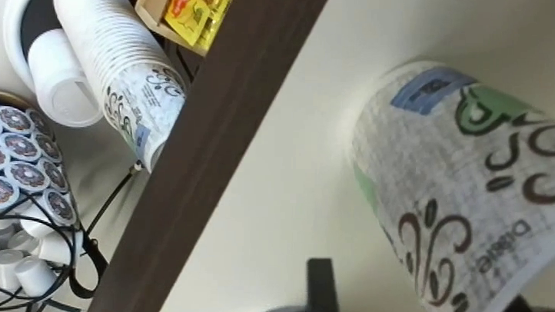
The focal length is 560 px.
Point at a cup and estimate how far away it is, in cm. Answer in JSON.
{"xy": [34, 273], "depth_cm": 72.5}
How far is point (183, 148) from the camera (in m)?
0.243
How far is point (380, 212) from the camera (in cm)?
19.2
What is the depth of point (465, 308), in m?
0.143
